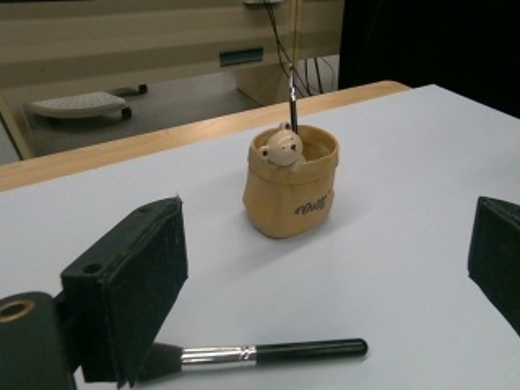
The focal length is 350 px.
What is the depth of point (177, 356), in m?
0.218
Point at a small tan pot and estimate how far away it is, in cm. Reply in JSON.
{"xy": [286, 197], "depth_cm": 29.0}
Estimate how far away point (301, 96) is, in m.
1.838
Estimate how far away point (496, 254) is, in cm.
8.6
